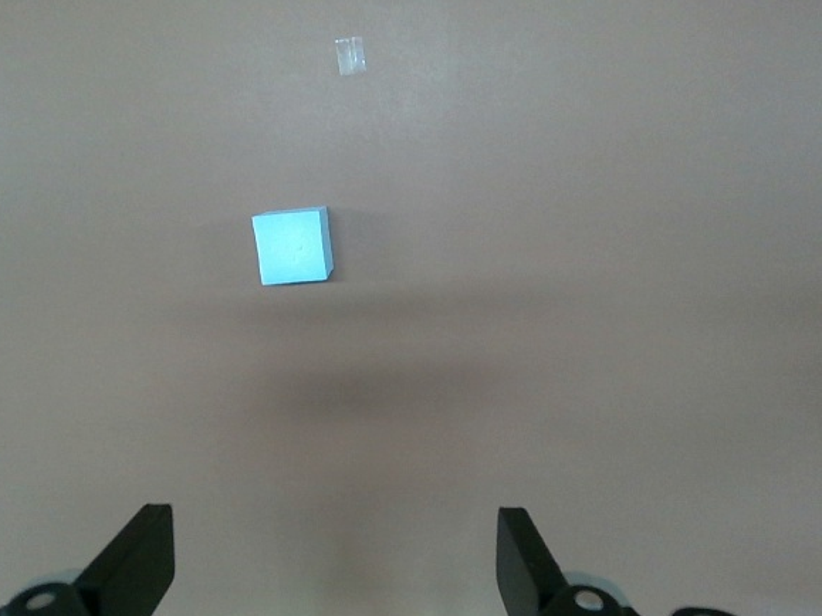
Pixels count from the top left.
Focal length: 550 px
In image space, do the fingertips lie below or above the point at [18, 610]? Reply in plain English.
In the 2D image, the fingertips are above the point at [18, 610].
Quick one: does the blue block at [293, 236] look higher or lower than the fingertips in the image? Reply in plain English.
In the image, the blue block at [293, 236] appears higher than the fingertips.
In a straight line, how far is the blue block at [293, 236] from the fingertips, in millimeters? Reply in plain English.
The gap between the jaw tips and the blue block at [293, 236] is about 345 millimeters.
